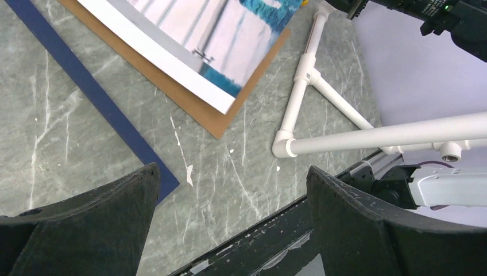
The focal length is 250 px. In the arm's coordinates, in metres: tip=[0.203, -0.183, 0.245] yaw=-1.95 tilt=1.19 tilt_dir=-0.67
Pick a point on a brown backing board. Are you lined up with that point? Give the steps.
Brown backing board: at (215, 121)
Spot straight below the gripper: (141, 180)
Gap right in the image ≈ 0.106 m
Gap up in the image ≈ 0.101 m
Image right, in the arm's axes = (cos(yaw), sin(yaw)) = (cos(-1.95), sin(-1.95)) = (-0.370, -0.929)
Image up, in the arm's axes = (-sin(yaw), cos(yaw)) = (0.929, -0.370)
Move = gap right · image right + gap up · image up = 0.106 · (-0.370, -0.929) + 0.101 · (0.929, -0.370) = (0.055, -0.136) m
Target = tip + move = (0.203, -0.183) + (0.055, -0.136) = (0.258, -0.319) m
Length of the move = √(0.055² + (-0.136)²) = 0.147 m
Lined up (within 0.02 m)? 0.147 ≥ 0.02, so no
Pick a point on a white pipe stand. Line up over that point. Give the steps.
White pipe stand: at (452, 134)
Spot straight below the gripper: (141, 180)
Gap right in the image ≈ 0.230 m
Gap up in the image ≈ 0.043 m
Image right, in the arm's axes = (cos(yaw), sin(yaw)) = (cos(-1.95), sin(-1.95)) = (-0.370, -0.929)
Image up, in the arm's axes = (-sin(yaw), cos(yaw)) = (0.929, -0.370)
Move = gap right · image right + gap up · image up = 0.230 · (-0.370, -0.929) + 0.043 · (0.929, -0.370) = (-0.045, -0.230) m
Target = tip + move = (0.203, -0.183) + (-0.045, -0.230) = (0.158, -0.413) m
Length of the move = √((-0.045)² + (-0.230)²) = 0.234 m
Lined up already (within 0.02 m)? 0.234 ≥ 0.02, so no
